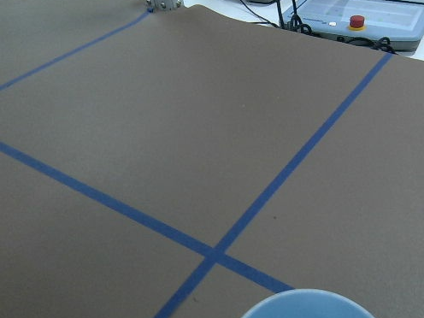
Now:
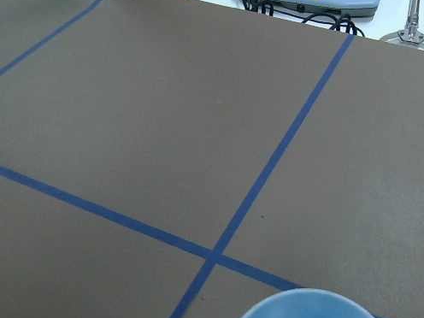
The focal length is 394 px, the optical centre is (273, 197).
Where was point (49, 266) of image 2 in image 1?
[34, 248]
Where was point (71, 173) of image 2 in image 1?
[80, 161]
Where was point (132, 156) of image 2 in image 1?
[145, 149]
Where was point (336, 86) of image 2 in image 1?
[370, 98]
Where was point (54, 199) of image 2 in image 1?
[56, 184]
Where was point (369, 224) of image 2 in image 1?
[399, 236]
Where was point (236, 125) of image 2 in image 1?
[259, 127]
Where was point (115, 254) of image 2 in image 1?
[107, 242]
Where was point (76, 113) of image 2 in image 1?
[98, 107]
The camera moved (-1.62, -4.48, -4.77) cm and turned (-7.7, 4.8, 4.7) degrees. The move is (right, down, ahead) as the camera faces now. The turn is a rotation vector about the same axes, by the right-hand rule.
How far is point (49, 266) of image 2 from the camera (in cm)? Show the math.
Match in image 1: (34, 248)
Lens distortion: small
Corrected for the turn = (34, 248) rotated by (7.7, -4.8, -4.7) degrees = (-7, 218)
Parallax in x = -7 − 49 = -56 px
Pixels from centre = -7 − 273 = -280 px
Depth = (focal length × move right − pixels from centre × move ahead) / parallax = (394 × (-1.62) − (-280) × (-4.77)) / (-56) = (-638.28 − 1335.6) / (-56) = -1973.88 / (-56) = 35.2 cm
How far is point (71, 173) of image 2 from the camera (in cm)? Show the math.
Match in image 1: (80, 161)
Lens distortion: small
Corrected for the turn = (80, 161) rotated by (7.7, -4.8, -4.7) degrees = (28, 122)
Parallax in y = 122 − 173 = -51 px
Pixels from centre = 122 − 197 = -75 px
Depth = (focal length × move down − pixels from centre × move ahead) / parallax = (394 × (-4.48) − (-75) × (-4.77)) / (-51) = (-1765.12 − 357.75) / (-51) = -2122.87 / (-51) = 41.6 cm
